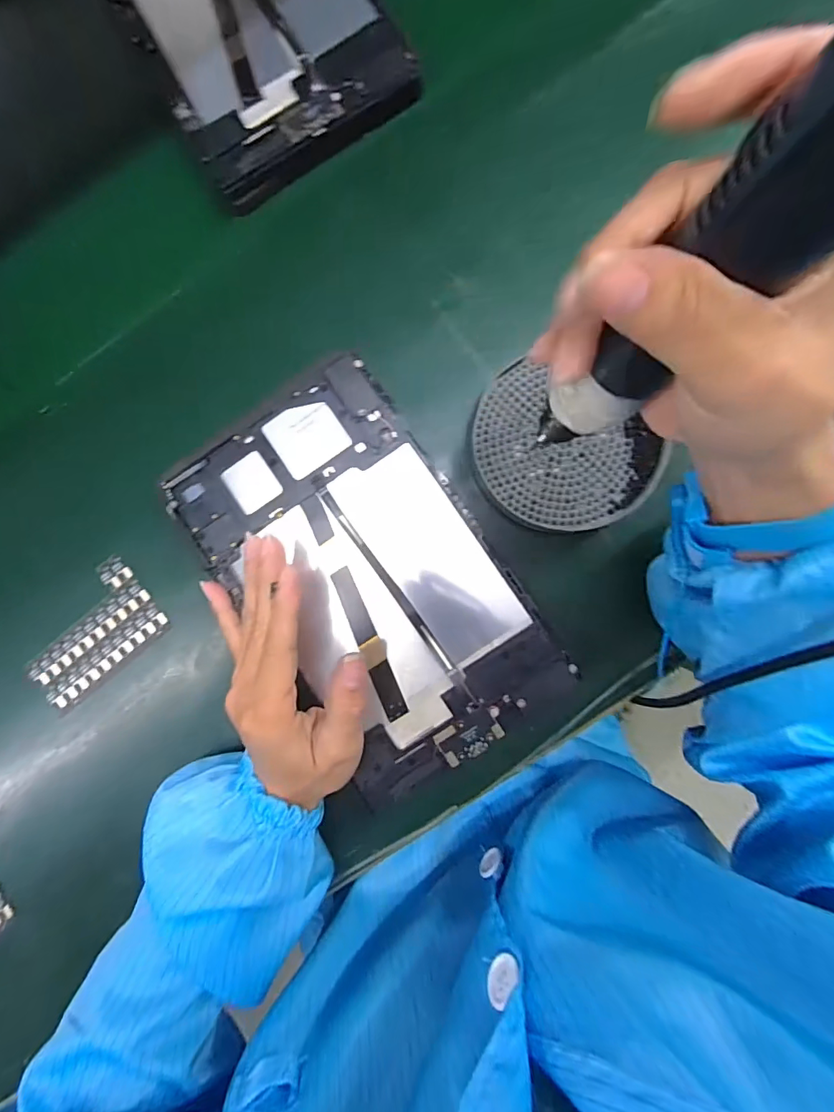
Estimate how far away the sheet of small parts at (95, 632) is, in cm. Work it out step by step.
Opposite edges: (31, 680), (144, 587)
Physical span ≈ 10.0 cm
Apparent span = sqrt((144 - 31)^2 + (680 - 587)^2) = 146 px
Focal length ≈ 480 px
Depth = focal length * physical span / apparent span = 480 * 10.0 / 146 = 32.9 cm
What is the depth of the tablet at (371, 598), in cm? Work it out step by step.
Opposite edges: (254, 414), (485, 752)
Physical span ≈ 24.9 cm
Apparent span = sqrt((485 - 254)^2 + (752 - 414)^2) = 409 px
Depth = focal length * physical span / apparent span = 480 * 24.9 / 409 = 29.2 cm
